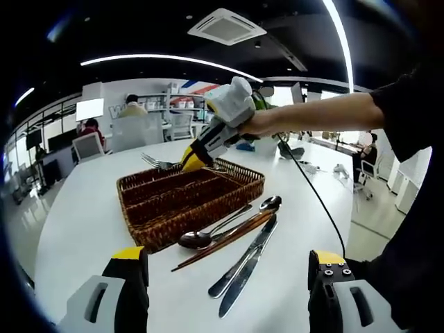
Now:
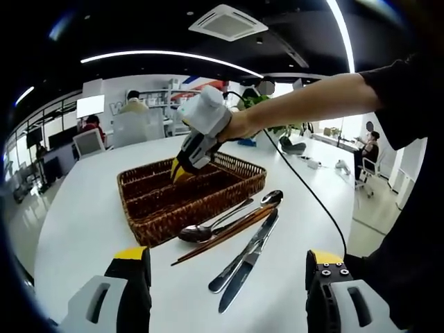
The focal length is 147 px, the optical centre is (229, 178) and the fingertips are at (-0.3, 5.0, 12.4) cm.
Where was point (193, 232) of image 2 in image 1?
[193, 239]
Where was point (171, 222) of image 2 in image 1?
[171, 229]
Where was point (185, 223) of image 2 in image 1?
[185, 229]
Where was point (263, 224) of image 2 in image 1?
[262, 229]
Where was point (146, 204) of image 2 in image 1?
[145, 210]
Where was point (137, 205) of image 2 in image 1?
[136, 211]
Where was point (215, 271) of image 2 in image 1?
[215, 277]
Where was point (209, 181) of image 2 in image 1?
[208, 187]
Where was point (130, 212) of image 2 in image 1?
[130, 219]
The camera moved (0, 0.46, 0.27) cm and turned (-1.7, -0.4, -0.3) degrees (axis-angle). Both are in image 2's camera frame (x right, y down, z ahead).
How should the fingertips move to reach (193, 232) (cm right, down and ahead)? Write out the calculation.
In image 1: (193, 239)
Lens distortion: small
With the camera's turn undone = (193, 239) rotated by (1.7, 0.4, 0.3) degrees = (194, 234)
Parallax in y = 234 − 232 = 2 px, too small to triangulate
Estimated depth ≈ 21.1 cm
Right of the camera ≈ -5.6 cm
Down from the camera ≈ 8.4 cm
Offset = (right, down, depth) − fingertips = (-5.6, 8.4, 21.1) − (-0.3, 5.0, 12.4) = (-5.3, 3.4, 8.7) cm
Is that point where the fingertips would close? no
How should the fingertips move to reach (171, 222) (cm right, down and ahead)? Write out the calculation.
In image 1: (171, 229)
Lens distortion: small
With the camera's turn undone = (171, 229) rotated by (1.7, 0.4, 0.3) degrees = (172, 224)
Parallax in y = 224 − 222 = 2 px, too small to triangulate
Estimated depth ≈ 20.6 cm
Right of the camera ≈ -8.9 cm
Down from the camera ≈ 6.7 cm
Offset = (right, down, depth) − fingertips = (-8.9, 6.7, 20.6) − (-0.3, 5.0, 12.4) = (-8.6, 1.7, 8.2) cm
Is that point where the fingertips would close? no
